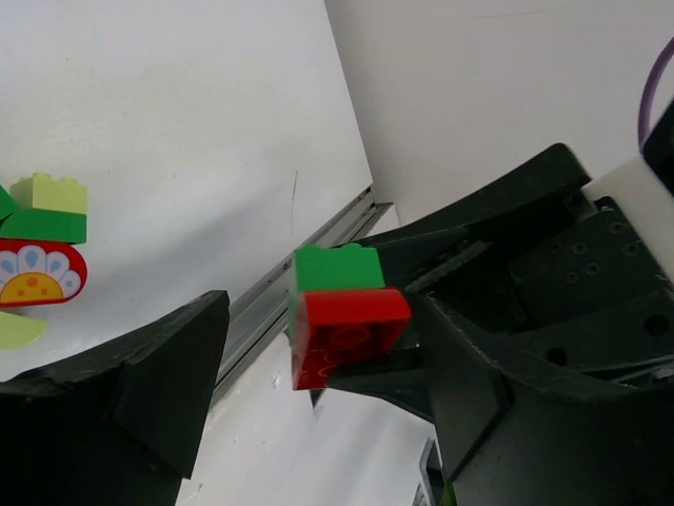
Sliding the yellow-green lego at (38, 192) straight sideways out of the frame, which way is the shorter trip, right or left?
left
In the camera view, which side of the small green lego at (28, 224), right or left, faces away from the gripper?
left
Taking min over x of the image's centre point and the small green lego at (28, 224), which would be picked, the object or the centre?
the object
